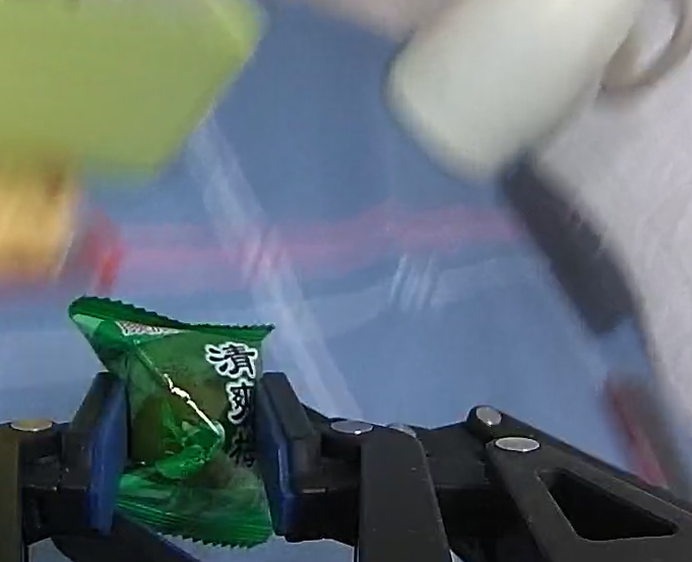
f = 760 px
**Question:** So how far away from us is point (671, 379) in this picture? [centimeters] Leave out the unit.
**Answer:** 60.3

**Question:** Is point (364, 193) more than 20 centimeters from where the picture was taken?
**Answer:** yes

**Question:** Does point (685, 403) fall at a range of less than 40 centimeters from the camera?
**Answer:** no

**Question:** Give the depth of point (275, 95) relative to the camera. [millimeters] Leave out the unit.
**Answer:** 479

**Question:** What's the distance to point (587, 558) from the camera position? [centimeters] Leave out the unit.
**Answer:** 7.3

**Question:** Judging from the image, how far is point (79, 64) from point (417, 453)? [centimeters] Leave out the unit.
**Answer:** 21.3

